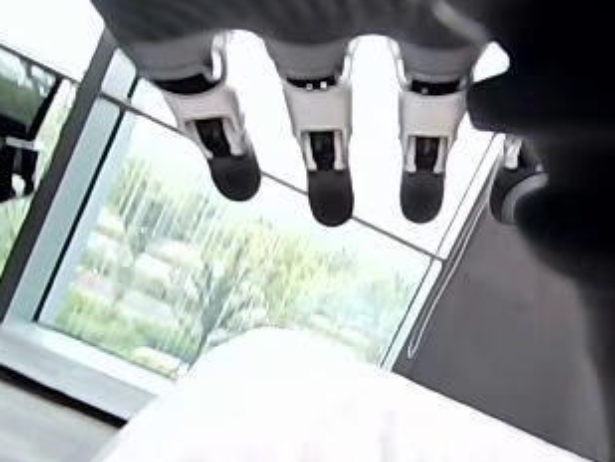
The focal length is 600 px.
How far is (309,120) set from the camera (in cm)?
16.4

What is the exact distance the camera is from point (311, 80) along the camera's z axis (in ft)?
0.484

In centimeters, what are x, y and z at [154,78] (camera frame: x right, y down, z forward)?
(-3.0, -3.0, 13.0)

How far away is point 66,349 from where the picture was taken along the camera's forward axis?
1.967m

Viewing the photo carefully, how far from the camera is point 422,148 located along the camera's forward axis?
0.506ft

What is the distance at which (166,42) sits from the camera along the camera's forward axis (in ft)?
0.357

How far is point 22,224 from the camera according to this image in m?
2.158

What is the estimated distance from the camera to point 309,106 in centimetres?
15.9

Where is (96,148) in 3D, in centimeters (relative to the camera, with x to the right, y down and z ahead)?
(-69.0, -26.4, 216.6)

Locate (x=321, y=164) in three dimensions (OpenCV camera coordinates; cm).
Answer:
(0.5, -1.9, 17.8)

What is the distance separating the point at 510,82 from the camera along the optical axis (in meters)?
0.062

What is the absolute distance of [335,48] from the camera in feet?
0.389

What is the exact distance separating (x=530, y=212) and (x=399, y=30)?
4.6 cm

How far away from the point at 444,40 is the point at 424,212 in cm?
8.2
